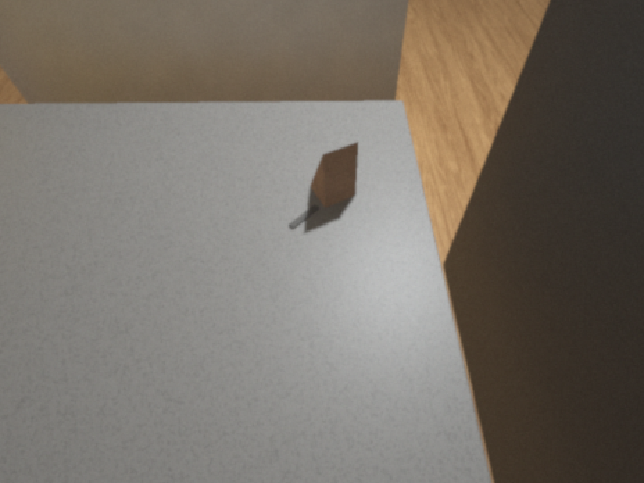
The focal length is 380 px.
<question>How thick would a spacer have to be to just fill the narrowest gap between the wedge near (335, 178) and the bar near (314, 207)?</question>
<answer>about 1.1 centimeters</answer>
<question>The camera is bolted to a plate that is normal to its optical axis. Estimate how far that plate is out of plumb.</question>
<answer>about 55°</answer>
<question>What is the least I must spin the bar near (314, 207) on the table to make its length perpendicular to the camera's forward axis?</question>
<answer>about 46°</answer>
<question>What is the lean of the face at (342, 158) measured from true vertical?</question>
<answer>about 0°</answer>
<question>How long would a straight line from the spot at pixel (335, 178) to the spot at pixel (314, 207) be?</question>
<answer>about 7.6 centimeters</answer>
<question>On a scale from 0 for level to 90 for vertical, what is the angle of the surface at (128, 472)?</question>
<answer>about 0°</answer>
